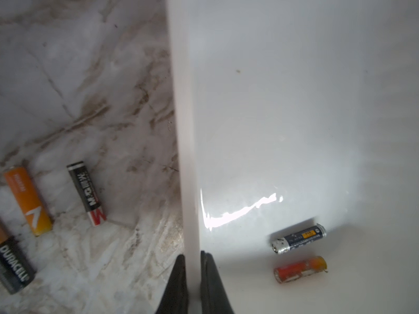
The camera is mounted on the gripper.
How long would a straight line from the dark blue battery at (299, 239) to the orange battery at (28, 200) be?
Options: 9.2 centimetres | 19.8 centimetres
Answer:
19.8 centimetres
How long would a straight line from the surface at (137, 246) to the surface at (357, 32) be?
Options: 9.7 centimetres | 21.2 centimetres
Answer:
21.2 centimetres
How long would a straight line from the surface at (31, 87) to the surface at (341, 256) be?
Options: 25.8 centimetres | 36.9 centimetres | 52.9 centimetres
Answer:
25.8 centimetres
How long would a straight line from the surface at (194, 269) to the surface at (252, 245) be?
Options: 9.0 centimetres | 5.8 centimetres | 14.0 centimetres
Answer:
9.0 centimetres
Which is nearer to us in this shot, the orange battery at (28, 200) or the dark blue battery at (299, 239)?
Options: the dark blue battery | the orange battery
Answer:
the orange battery
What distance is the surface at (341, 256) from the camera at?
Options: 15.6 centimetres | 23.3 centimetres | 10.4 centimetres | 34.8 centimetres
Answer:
15.6 centimetres
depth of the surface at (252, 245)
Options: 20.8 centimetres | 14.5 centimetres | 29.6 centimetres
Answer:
14.5 centimetres
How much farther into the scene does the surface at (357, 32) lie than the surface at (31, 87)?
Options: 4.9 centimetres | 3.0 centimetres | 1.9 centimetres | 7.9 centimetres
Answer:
3.0 centimetres
